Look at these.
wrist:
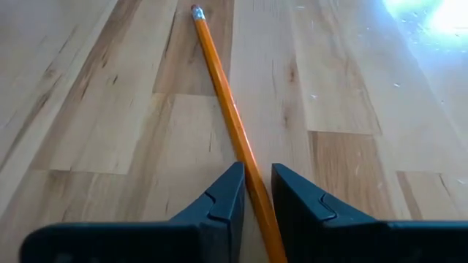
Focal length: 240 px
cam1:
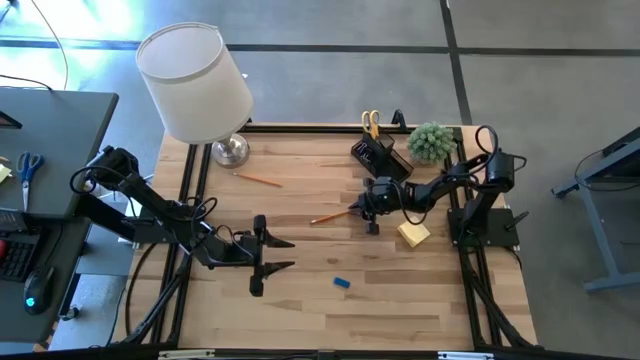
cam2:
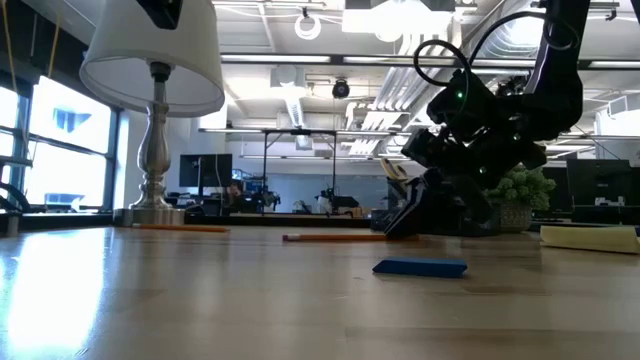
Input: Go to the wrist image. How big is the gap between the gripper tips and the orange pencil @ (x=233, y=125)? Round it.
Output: 3 cm
